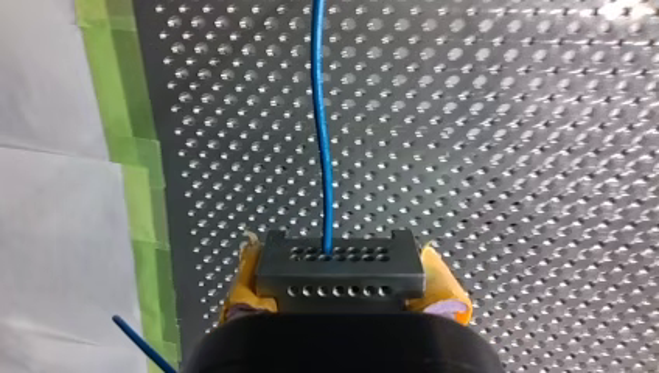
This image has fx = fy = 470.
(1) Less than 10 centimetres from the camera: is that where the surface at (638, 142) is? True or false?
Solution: false
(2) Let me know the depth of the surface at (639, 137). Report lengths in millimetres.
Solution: Close to 352 millimetres.
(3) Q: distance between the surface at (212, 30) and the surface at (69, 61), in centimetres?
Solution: It's about 13.6 centimetres.
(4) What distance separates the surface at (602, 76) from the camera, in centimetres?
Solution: Depth: 33.9 centimetres.
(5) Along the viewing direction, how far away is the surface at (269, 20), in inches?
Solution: Depth: 14.2 inches.
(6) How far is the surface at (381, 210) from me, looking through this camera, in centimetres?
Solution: Roughly 41.3 centimetres.
